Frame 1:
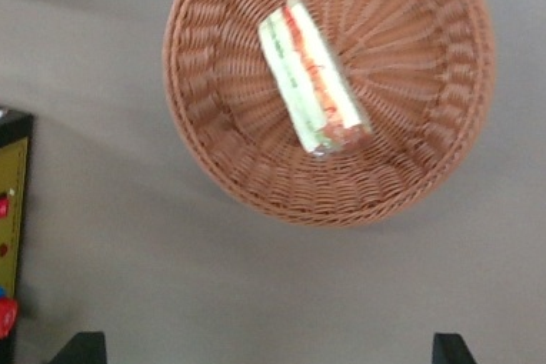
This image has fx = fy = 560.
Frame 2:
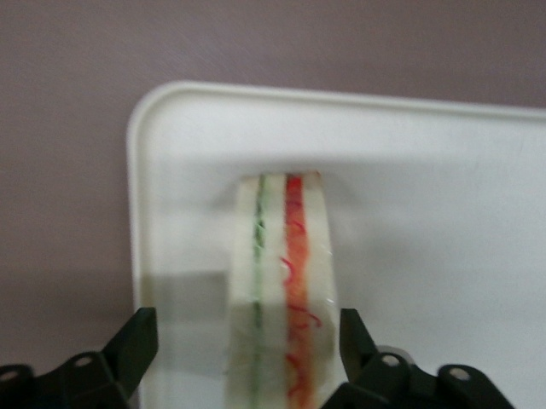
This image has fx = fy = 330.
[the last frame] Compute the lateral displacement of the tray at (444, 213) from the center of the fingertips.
right by 12.0cm

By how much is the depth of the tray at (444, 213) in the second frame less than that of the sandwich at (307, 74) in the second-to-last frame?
24.8cm

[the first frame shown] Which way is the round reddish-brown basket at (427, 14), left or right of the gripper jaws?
right

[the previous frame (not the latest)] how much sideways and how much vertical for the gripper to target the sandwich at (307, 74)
right by 0.8cm, up by 7.6cm

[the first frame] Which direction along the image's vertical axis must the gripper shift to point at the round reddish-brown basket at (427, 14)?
up

